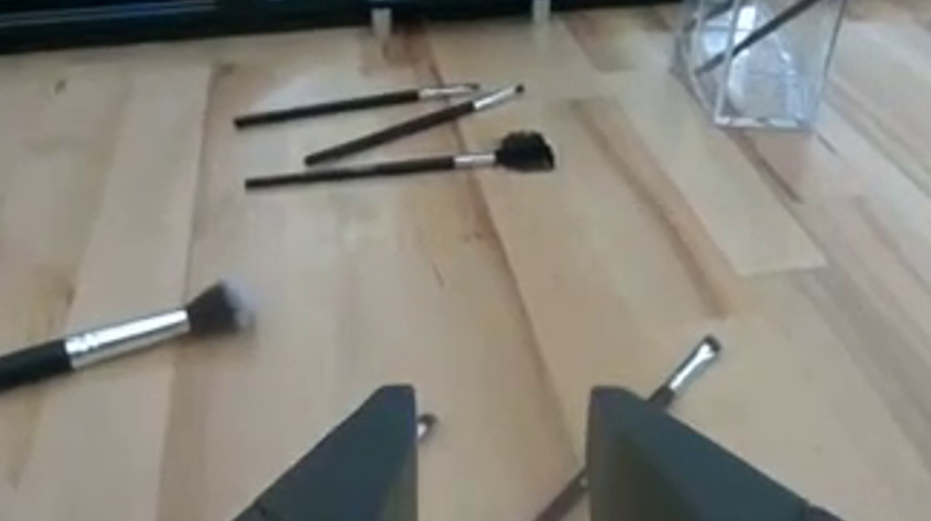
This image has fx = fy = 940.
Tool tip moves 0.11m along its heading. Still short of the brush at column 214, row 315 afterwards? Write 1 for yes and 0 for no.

1

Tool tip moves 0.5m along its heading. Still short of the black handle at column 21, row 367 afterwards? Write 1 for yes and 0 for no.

0

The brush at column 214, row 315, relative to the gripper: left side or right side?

Left.

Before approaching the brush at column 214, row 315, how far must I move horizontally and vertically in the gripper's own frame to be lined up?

9.2cm left, then 9.0cm down.

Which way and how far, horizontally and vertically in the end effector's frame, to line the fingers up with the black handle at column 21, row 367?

15.8cm left, then 9.9cm down.

